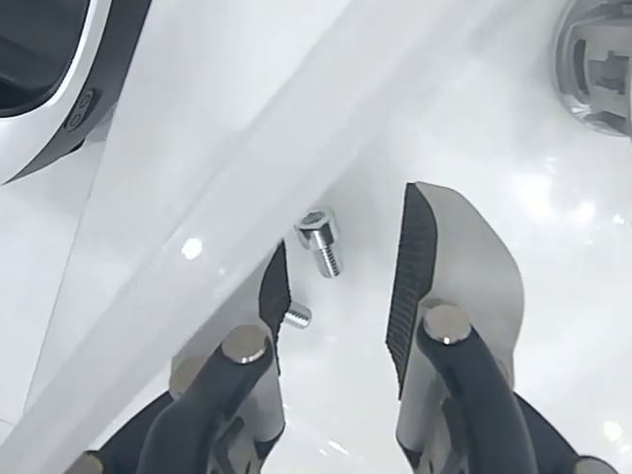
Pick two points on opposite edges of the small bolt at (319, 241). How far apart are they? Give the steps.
True span: about 2.3 cm
Endpoints: (310, 211), (332, 278)
Span in the image = sqrt((332 - 310)^2 + (278 - 211)^2) = 71 px
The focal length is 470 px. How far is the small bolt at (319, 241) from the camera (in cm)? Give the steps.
Depth = focal length * true span / span in the image = 470 * 2.3 / 71 = 15.2 cm
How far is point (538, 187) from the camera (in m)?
0.138
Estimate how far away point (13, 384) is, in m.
0.835
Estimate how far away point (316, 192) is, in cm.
14.0
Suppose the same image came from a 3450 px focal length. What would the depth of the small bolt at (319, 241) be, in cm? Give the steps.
Depth = focal length * true span / span in the image = 3450 * 2.3 / 71 = 111.8 cm
